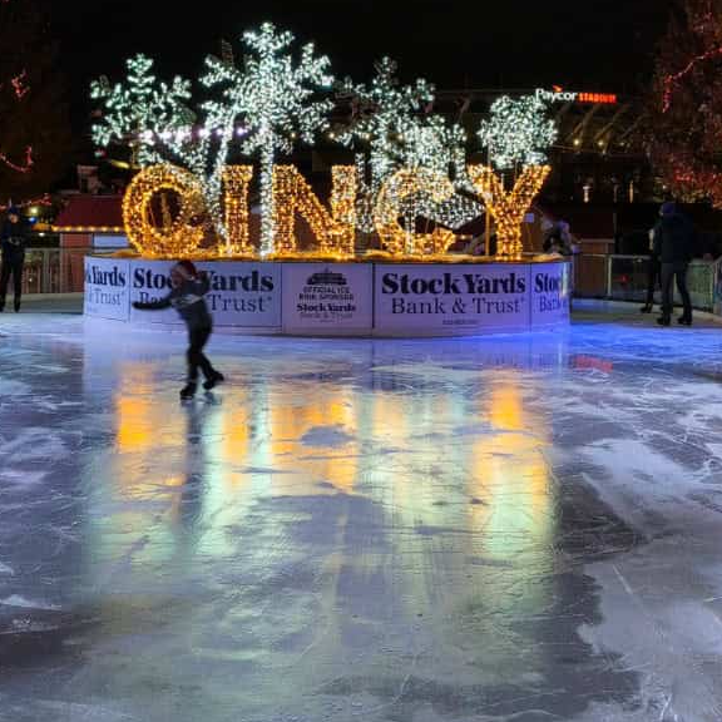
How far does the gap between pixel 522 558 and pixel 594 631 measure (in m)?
1.26

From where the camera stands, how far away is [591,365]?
1698cm

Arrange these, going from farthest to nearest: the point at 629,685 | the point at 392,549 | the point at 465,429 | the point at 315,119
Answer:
the point at 315,119
the point at 465,429
the point at 392,549
the point at 629,685

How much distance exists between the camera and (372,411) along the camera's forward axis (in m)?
12.6

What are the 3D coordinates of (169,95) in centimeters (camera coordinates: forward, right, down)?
(3025, -432, -599)

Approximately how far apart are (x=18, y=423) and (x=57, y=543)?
4.45 m

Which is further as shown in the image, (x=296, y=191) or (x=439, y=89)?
(x=439, y=89)

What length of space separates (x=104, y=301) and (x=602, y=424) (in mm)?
13654

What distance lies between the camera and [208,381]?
44.6 ft

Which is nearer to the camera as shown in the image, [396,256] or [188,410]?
[188,410]

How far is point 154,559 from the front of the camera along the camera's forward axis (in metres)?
6.98

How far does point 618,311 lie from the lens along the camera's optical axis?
27990mm

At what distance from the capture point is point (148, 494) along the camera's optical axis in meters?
8.61

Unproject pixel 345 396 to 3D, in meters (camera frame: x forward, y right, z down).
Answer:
(13.69, -0.16, 0.35)

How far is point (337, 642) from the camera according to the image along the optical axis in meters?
5.64

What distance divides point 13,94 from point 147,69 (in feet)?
86.2

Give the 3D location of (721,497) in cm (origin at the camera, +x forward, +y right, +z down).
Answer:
(876, 228, 85)

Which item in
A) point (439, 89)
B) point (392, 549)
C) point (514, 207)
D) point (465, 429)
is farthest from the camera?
point (439, 89)

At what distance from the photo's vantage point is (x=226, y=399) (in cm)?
1333

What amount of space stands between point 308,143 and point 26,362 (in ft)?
51.3

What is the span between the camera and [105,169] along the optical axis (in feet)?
223

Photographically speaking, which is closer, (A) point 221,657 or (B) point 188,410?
(A) point 221,657

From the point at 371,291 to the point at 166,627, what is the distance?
632 inches
